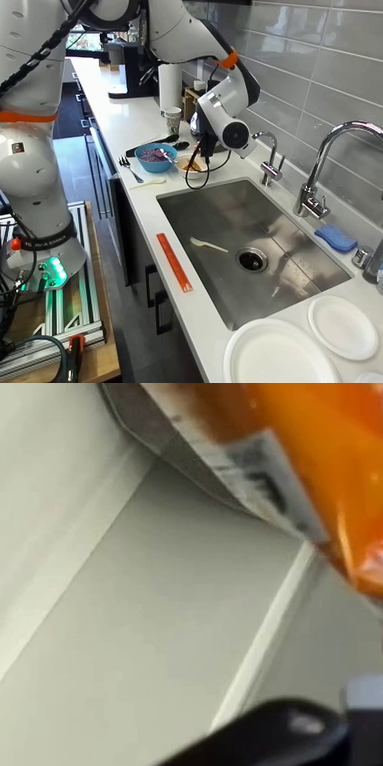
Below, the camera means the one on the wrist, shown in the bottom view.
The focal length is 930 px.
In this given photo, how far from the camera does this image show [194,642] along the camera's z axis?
452 mm

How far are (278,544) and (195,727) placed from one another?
0.382 ft

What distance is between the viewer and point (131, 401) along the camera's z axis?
1.455ft

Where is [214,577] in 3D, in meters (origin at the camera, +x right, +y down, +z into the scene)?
(0.012, 0.002, 0.477)

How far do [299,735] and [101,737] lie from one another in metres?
0.31

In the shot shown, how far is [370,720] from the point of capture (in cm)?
12.9

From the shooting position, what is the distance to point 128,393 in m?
0.44

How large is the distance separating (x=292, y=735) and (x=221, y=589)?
355 millimetres

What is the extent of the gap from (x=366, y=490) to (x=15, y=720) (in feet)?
1.03

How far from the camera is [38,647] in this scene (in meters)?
0.45

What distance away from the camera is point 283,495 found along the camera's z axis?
0.14 metres

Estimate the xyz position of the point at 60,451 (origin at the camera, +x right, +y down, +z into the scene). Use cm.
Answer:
(-6.0, -5.8, 43.9)

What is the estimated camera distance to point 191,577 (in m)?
0.48

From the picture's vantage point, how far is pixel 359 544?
14.4 cm

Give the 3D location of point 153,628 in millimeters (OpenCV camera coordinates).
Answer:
(-18, 26, 459)

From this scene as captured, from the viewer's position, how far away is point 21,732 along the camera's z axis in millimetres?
425

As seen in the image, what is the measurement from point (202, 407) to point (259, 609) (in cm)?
32.7
